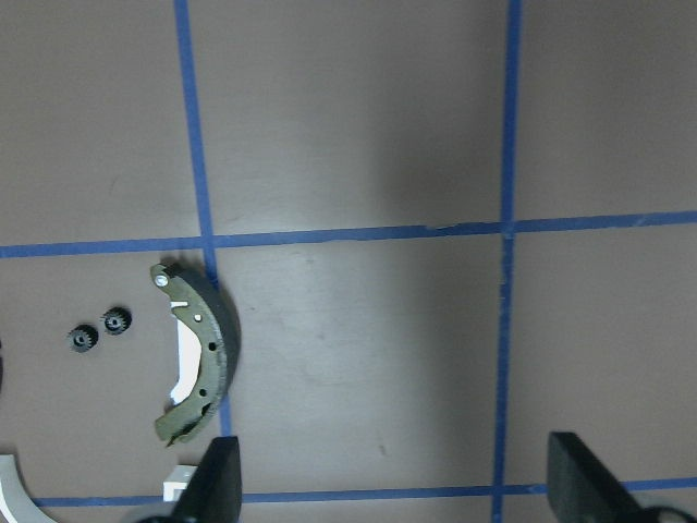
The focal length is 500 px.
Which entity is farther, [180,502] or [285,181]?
[285,181]

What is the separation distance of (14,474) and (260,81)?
432 millimetres

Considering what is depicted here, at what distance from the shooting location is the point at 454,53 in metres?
0.388

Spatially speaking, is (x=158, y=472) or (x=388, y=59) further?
(x=158, y=472)

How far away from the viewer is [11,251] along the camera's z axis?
42.9 centimetres

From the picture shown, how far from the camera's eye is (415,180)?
1.332 feet

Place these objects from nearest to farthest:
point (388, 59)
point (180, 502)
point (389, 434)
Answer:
point (180, 502) < point (388, 59) < point (389, 434)

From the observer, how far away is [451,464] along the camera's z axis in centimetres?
46.1

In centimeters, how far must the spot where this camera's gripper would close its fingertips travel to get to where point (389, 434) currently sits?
31.0

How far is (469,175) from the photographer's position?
0.404 m

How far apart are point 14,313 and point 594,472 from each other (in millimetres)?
479

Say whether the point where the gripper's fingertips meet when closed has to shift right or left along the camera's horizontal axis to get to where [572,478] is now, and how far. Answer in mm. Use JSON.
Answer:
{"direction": "right", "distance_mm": 44}

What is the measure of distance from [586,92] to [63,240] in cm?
44.3

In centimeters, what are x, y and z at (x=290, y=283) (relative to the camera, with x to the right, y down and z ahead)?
(-5.4, 2.0, 43.1)

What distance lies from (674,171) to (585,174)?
0.235 feet

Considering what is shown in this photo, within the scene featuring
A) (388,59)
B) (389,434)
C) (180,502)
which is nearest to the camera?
(180,502)

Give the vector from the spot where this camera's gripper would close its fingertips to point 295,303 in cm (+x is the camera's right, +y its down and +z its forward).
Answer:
(-6.1, -2.2, 27.4)

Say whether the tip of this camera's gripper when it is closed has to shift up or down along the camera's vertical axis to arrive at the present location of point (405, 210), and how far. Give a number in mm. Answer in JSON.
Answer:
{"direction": "up", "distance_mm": 99}

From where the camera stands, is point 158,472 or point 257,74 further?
point 158,472

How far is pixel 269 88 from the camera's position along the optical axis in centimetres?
39.6

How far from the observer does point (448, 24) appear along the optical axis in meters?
0.385

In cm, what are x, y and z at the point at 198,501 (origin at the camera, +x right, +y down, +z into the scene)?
(-3.4, 5.3, 11.1)

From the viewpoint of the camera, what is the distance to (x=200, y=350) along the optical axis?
1.379 feet

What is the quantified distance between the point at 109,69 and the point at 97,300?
0.631 feet

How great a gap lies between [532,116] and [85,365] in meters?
0.436

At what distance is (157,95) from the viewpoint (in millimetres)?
399

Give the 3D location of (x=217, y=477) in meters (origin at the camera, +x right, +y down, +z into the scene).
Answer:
(-0.033, 0.053, 0.123)
